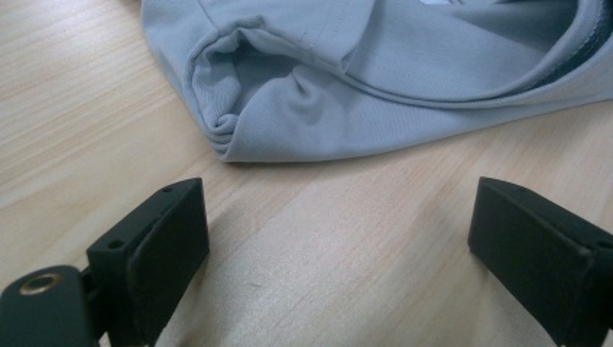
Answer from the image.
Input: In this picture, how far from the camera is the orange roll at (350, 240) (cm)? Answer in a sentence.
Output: I don't see any orange roll in this image.
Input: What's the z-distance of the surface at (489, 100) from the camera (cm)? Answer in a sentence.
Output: Measured from the camera, the surface at (489, 100) is 11.8 centimeters away.
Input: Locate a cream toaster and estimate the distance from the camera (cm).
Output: I don't see a cream toaster.
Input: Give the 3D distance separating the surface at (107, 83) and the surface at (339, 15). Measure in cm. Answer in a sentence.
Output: The surface at (107, 83) and the surface at (339, 15) sit about 11.0 centimeters from each other.
